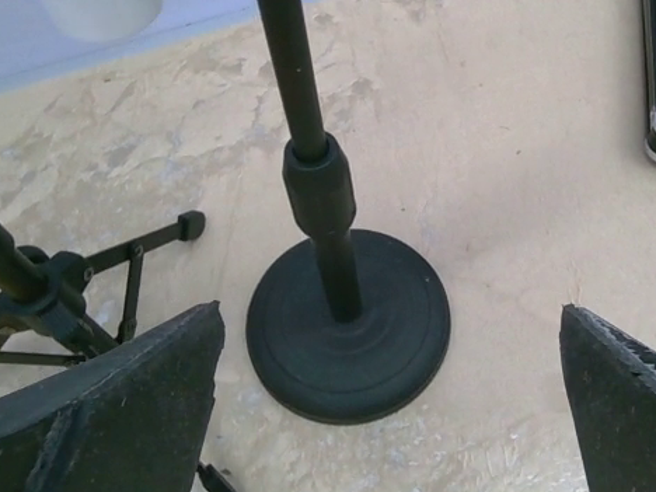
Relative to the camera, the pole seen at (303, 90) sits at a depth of 0.182 metres.
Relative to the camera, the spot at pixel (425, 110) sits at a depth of 0.410 metres.
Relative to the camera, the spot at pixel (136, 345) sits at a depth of 0.120 metres.
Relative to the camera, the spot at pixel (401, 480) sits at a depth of 0.292 metres.
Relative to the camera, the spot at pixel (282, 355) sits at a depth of 0.316 metres.
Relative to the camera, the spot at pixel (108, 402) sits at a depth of 0.100 metres.
